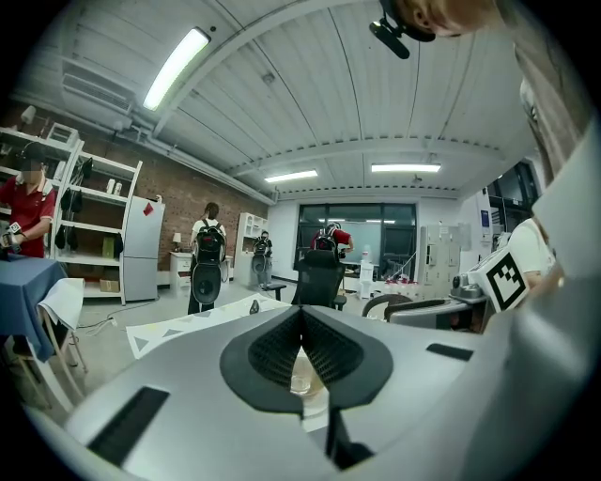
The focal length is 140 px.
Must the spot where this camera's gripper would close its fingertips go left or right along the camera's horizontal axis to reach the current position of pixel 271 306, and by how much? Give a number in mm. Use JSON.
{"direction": "left", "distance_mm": 154}

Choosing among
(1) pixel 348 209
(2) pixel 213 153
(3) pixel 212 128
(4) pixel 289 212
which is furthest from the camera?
(4) pixel 289 212

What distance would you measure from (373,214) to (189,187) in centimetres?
460.7

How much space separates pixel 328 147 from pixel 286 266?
11.009 ft

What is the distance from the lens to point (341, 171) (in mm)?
2990

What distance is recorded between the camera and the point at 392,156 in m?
2.141

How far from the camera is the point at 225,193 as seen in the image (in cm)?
330.1

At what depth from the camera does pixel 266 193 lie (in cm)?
463.0

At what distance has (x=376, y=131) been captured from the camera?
1.702m

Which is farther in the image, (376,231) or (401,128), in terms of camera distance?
(376,231)

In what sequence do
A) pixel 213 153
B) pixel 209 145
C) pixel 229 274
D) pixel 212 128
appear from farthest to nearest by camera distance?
pixel 229 274, pixel 213 153, pixel 209 145, pixel 212 128

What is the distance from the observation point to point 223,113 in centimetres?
153.3

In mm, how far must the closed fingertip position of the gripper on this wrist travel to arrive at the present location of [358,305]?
3049

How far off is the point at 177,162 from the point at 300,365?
3.554m

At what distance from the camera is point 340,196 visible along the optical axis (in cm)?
388.5

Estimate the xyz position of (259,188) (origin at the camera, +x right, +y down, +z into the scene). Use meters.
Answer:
(-1.256, -1.563, 4.323)

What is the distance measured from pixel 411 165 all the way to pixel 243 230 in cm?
385.2

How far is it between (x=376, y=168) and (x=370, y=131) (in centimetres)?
60.0

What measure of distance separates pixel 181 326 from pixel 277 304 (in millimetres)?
480

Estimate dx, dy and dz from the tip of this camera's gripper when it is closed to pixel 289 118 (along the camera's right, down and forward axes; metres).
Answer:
(-0.142, -1.760, 1.588)

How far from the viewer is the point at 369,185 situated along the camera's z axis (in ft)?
11.242

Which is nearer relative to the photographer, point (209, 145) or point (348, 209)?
point (209, 145)

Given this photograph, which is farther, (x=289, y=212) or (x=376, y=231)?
(x=289, y=212)

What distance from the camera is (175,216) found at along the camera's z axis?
2.254m

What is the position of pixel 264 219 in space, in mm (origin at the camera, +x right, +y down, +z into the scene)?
(-1083, -559, 4350)

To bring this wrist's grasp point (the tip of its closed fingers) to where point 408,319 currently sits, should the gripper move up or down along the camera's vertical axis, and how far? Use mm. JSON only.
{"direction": "down", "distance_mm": 48}

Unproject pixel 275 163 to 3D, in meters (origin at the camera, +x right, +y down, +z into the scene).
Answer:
(-0.461, -1.446, 2.603)
